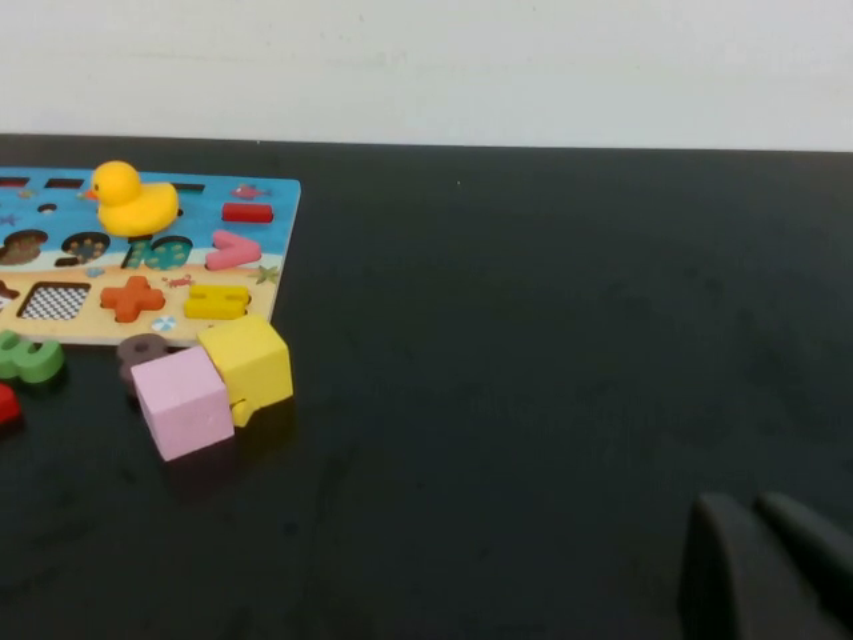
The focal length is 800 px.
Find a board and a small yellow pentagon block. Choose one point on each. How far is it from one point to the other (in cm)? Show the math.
Board: pixel (60, 259), depth ≈ 48.9 cm
Small yellow pentagon block: pixel (249, 354), depth ≈ 38.7 cm
Offset in the image plane ≈ 14.5 cm
Depth offset = 48.9 - 38.7 = 10.2 cm
Distance = √(offset in the image plane² + depth offset²) = √(14.5² + 10.2²) = 17.7 cm
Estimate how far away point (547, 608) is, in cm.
32.4
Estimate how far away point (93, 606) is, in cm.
31.9
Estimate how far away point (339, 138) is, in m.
0.630
